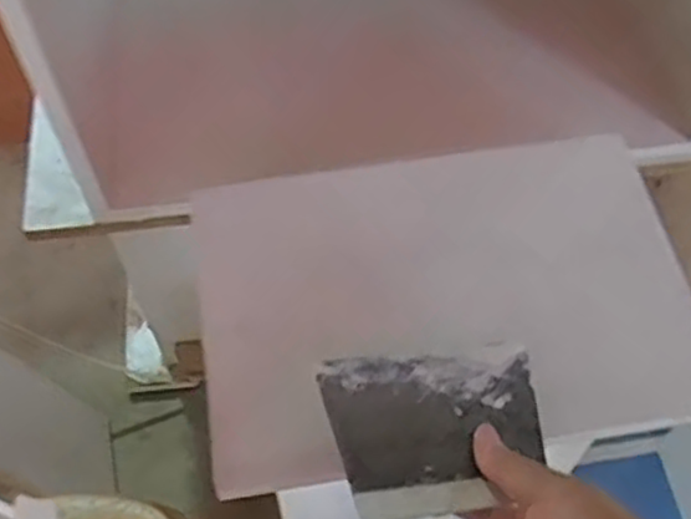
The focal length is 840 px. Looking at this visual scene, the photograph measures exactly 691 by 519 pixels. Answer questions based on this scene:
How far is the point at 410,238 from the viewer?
62.0cm

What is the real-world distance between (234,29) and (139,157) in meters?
0.20

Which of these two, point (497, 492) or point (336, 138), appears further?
point (336, 138)

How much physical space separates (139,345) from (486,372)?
872 mm

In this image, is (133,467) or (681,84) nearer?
(681,84)

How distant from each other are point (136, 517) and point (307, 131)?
0.51m

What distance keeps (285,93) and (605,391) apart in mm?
602

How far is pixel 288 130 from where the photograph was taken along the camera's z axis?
1.05 m

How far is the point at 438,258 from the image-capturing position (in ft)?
2.01

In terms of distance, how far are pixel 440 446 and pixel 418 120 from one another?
608 millimetres

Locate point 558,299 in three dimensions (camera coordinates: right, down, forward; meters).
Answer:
(0.145, 0.027, 0.581)

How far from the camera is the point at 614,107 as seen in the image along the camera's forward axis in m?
0.96

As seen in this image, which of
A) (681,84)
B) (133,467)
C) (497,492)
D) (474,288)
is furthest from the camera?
(133,467)

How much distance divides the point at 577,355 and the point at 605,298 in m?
0.04

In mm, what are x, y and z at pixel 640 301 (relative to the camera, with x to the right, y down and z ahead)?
(194, 28, 563)

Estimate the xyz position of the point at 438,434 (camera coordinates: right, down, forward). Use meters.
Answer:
(0.052, 0.099, 0.480)

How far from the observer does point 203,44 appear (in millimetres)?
978

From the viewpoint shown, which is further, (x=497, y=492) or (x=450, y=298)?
(x=450, y=298)

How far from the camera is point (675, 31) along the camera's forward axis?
0.88 m

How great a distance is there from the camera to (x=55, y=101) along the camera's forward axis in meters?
0.70

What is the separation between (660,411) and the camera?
21.15 inches

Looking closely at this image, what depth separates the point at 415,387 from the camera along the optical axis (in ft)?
1.62

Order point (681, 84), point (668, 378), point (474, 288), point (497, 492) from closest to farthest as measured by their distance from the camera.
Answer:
point (497, 492), point (668, 378), point (474, 288), point (681, 84)
